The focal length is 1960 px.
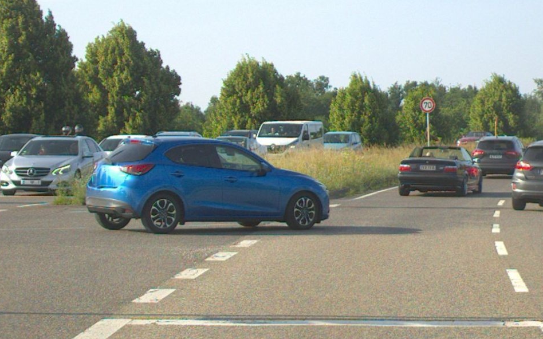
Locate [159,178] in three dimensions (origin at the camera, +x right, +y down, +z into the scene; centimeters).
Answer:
(-169, 14, 2973)

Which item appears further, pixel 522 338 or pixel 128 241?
pixel 128 241

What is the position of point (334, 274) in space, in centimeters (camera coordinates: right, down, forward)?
(69, 114, 2157)

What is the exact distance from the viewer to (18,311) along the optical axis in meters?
17.0

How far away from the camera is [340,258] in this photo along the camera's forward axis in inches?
941

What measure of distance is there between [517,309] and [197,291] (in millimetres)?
3368

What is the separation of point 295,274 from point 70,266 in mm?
2648

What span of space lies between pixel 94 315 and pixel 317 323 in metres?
1.97

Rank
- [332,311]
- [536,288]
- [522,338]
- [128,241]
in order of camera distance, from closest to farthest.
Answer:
[522,338], [332,311], [536,288], [128,241]

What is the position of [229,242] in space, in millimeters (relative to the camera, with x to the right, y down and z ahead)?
(-570, 1003, 27168)

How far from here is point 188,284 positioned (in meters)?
20.0

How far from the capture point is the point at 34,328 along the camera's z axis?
15.6 meters

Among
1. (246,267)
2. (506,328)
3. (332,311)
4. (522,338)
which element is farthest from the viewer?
(246,267)

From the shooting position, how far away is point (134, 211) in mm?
29515

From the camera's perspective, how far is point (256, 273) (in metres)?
21.5

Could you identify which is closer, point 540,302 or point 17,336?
point 17,336

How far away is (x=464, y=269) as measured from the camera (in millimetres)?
22331

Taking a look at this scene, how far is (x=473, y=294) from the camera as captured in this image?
18.7m

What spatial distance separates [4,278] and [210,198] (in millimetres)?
9959

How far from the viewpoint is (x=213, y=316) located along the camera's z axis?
16.5m

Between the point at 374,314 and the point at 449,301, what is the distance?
1.55 metres

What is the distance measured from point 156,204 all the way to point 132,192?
19.5 inches

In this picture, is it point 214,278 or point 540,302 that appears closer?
point 540,302
